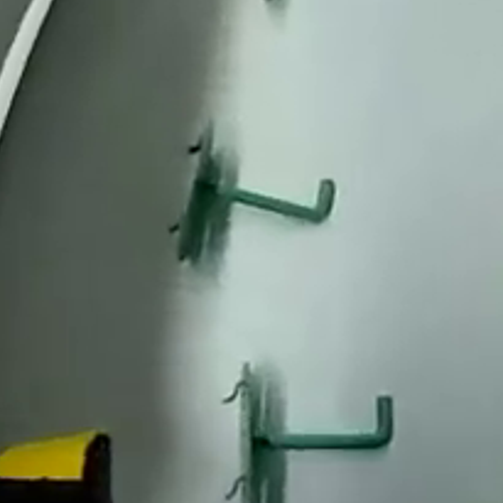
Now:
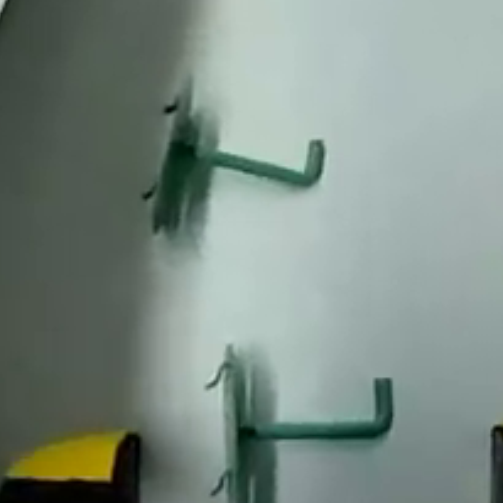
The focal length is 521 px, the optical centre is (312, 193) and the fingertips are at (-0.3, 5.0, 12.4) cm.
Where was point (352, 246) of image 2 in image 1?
[360, 274]
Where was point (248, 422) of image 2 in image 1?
[262, 433]
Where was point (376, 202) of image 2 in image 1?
[383, 233]
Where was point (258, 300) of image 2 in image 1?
[274, 322]
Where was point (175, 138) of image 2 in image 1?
[199, 177]
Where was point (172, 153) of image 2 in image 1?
[196, 190]
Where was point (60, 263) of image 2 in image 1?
[91, 290]
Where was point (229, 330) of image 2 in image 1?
[246, 350]
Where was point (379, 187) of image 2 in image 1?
[385, 220]
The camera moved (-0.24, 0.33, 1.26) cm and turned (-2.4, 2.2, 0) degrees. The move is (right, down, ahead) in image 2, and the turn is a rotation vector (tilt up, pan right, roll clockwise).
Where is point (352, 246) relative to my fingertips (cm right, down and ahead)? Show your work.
Same point in image 1: (360, 274)
Lens distortion: small
With the camera's turn undone = (360, 274) rotated by (2.4, -2.2, 0) degrees = (340, 252)
Shift in x = 340 - 352 = -12 px
Pixels from centre = 340 - 312 = 28 px
Depth = (focal length * move right - pixels from centre * move ahead) / shift = (521 * (-0.24) - 28 * 1.26) / (-12) = (-125.04 - 35.28) / (-12) = -160.32 / (-12) = 13.4 cm
Right of the camera = (x - centre x) * depth / focal length = (352 - 312) * 13.4 / 521 = 1.0 cm
Down from the camera = (y - centre y) * depth / focal length = (246 - 193) * 13.4 / 521 = 1.4 cm
From the fingertips = (right, down, depth) - fingertips = (1.0, 1.4, 13.4) - (-0.3, 5.0, 12.4) = (1.3, -3.6, 1.0) cm
Between the fingers? no
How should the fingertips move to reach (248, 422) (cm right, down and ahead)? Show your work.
Same point in image 1: (262, 433)
Lens distortion: too large to triangulate
Estimated depth ≈ 12.3 cm
Right of the camera ≈ -1.6 cm
Down from the camera ≈ 5.8 cm
From the fingertips = (right, down, depth) - fingertips = (-1.6, 5.8, 12.3) - (-0.3, 5.0, 12.4) = (-1.3, 0.8, -0.1) cm
Between the fingers? yes
